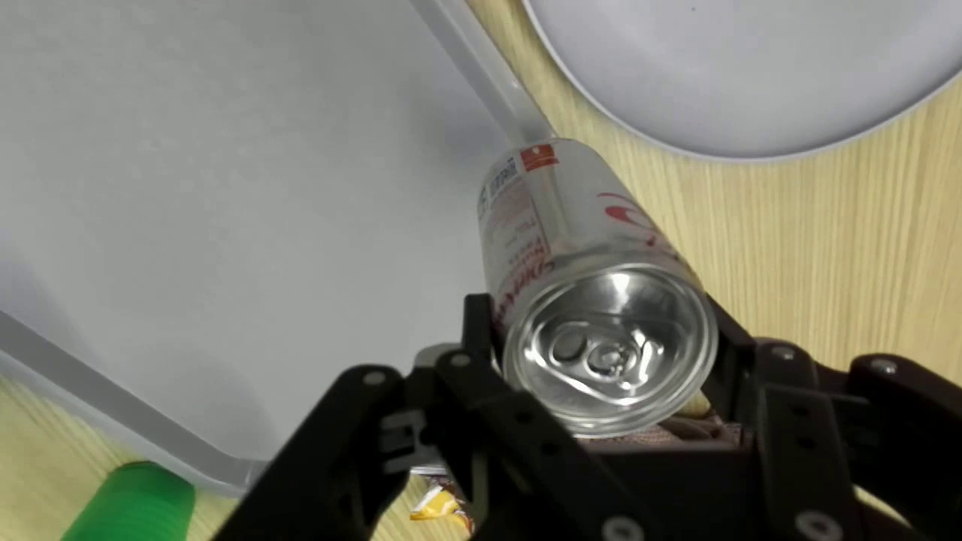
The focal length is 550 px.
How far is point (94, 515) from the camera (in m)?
0.317
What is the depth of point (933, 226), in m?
0.329
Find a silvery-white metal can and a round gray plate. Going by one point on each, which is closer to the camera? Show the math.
Silvery-white metal can: pixel (606, 327), depth ≈ 14.1 cm
Round gray plate: pixel (739, 80), depth ≈ 26.8 cm
Depths: 14.1 < 26.8
Answer: silvery-white metal can
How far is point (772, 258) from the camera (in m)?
0.328
